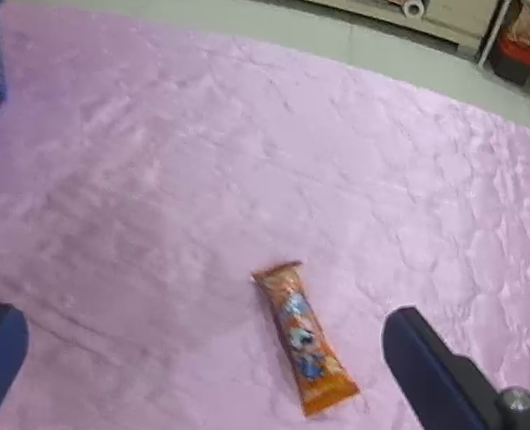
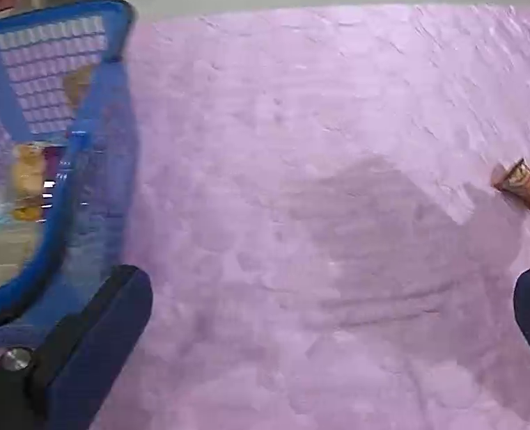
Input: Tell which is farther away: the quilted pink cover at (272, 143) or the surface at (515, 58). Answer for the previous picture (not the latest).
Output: I think the surface at (515, 58).
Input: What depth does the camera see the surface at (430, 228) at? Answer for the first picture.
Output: Close to 13.8 inches.
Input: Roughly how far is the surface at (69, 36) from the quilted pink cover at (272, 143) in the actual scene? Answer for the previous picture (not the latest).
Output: That's roughly 11.7 inches.
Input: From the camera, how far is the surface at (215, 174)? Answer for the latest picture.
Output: Roughly 13.5 inches.
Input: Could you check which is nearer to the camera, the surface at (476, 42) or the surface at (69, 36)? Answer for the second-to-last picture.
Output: The surface at (69, 36) is nearer.
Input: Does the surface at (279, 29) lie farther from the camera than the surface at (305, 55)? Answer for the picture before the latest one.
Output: Yes
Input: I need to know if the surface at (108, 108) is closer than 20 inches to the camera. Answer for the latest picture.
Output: Yes
